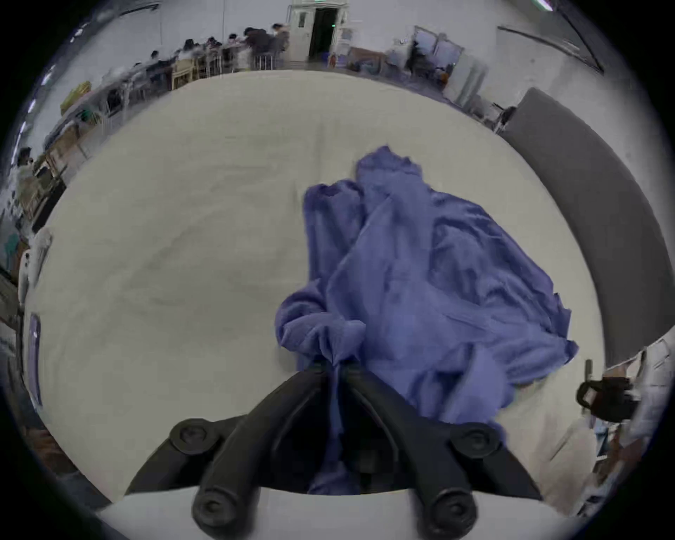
1. Is the spot at pixel (402,171) further away from the camera than the spot at pixel (171,276)? Yes or no?
Yes.
2. Is the spot at pixel (228,130) further away from the camera than the spot at pixel (431,121)? Yes or no?
No.
3. Is the spot at pixel (421,104) further away from the camera than the spot at pixel (379,166)? Yes or no?
Yes.
4. How far into the scene is the spot at pixel (379,164), counting from the camera, in metres? Leave out the unit.
0.263
